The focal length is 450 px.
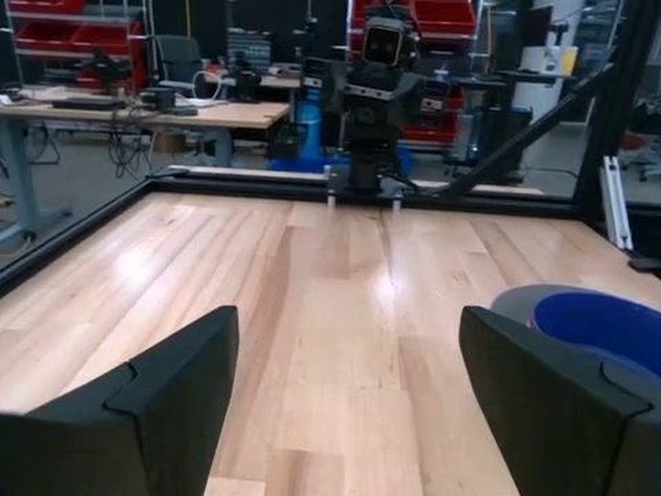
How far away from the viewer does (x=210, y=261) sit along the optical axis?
1.769 ft

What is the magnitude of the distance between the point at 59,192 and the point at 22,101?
120.1 centimetres

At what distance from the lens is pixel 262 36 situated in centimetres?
447.5

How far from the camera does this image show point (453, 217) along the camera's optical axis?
2.454 ft

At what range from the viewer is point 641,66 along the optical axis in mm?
663

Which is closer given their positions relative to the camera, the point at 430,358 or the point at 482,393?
the point at 482,393

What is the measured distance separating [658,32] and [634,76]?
61mm

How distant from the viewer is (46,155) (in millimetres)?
4134

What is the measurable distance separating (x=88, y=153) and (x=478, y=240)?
15.248ft

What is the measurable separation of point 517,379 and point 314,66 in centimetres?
56.8

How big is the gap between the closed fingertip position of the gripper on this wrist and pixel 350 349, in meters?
0.30

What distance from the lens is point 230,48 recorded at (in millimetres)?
4485

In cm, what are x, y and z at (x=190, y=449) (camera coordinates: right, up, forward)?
(-2.4, -3.5, 7.6)

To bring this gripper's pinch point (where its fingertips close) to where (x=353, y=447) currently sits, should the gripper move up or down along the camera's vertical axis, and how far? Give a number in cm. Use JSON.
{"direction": "down", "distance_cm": 11.3}

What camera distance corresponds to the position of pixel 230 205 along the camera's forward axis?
28.48 inches

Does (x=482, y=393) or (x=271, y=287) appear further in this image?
(x=271, y=287)

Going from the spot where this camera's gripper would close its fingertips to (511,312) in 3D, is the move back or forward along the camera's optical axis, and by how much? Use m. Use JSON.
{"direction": "forward", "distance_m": 0.240}

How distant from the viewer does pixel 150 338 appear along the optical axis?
390 millimetres

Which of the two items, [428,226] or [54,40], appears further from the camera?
[54,40]

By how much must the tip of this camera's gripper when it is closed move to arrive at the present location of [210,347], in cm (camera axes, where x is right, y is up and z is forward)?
(-2.9, 0.1, -2.5)

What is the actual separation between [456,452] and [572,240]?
496mm

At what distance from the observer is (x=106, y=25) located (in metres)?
4.48

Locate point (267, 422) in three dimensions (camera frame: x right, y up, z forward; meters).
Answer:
(-0.045, -0.123, 0.311)

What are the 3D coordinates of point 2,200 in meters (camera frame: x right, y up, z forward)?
(-2.189, 0.316, 2.855)

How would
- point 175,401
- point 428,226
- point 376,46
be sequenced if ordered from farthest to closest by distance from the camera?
point 428,226 > point 376,46 > point 175,401

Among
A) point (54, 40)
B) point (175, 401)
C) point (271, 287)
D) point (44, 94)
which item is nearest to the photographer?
point (175, 401)

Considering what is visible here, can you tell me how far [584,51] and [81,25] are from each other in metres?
4.79
